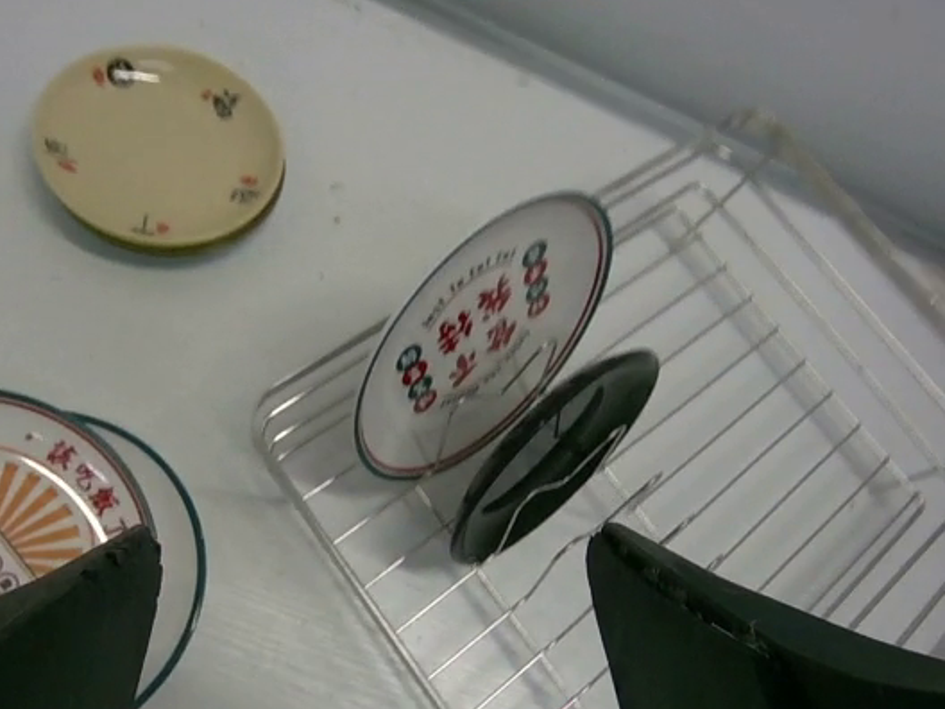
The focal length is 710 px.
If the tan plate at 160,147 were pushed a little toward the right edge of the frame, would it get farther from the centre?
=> no
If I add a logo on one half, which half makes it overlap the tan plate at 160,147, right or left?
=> left
